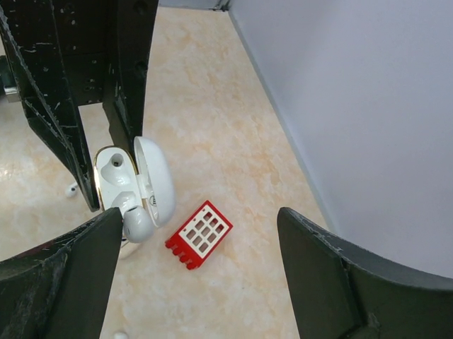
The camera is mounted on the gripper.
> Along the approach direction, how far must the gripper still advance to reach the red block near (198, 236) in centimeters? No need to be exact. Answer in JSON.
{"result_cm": 16}
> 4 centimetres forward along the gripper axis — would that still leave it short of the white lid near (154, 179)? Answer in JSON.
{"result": false}
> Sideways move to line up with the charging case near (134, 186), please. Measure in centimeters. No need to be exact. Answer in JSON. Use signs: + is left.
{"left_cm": 4}
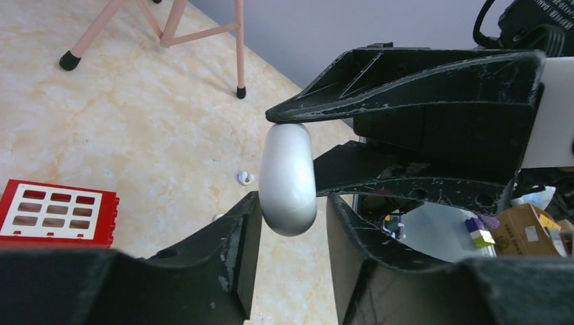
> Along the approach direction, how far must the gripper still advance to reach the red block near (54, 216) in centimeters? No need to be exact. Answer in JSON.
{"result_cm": 7}
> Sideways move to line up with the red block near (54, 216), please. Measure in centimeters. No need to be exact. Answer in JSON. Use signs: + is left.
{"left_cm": 24}
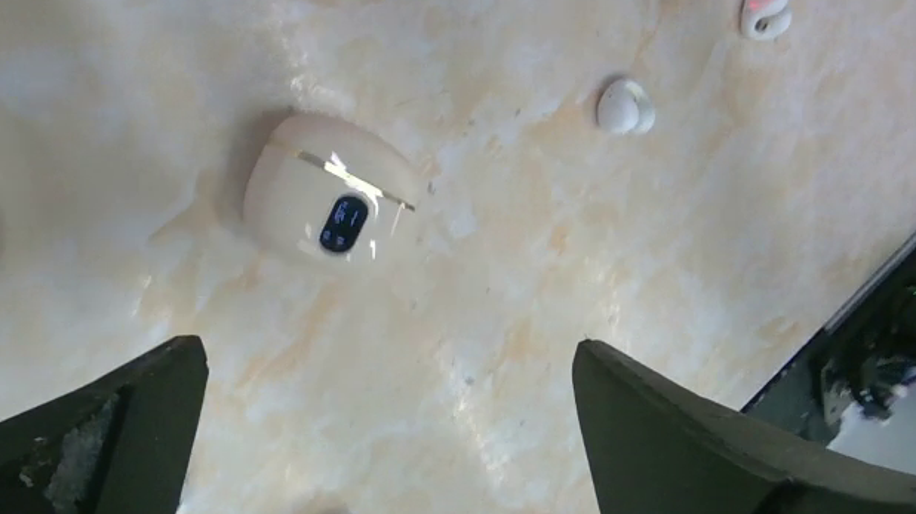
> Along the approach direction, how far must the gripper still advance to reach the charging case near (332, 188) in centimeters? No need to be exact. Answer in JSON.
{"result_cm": 6}
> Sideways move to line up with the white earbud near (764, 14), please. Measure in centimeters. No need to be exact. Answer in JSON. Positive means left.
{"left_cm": -17}
